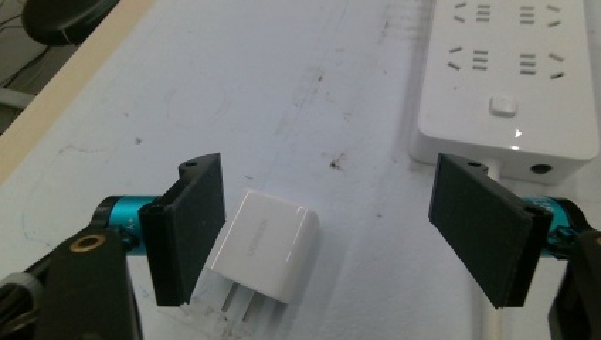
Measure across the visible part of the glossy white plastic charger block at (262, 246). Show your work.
Physical span ≈ 4.6 cm
Opposite edges: (246, 285), (282, 200)
Span in pixels = √((282 − 246)² + (285 − 200)²) = 92 px
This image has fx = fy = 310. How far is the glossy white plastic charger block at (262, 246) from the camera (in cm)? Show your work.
Distance = focal length × physical span ÷ span in pixels = 310 × 4.6 ÷ 92 = 15.5 cm
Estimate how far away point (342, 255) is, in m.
0.17
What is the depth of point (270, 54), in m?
0.26
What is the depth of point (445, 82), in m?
0.18
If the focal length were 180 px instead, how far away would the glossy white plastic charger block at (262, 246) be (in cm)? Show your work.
Distance = focal length × physical span ÷ span in pixels = 180 × 4.6 ÷ 92 = 9.0 cm
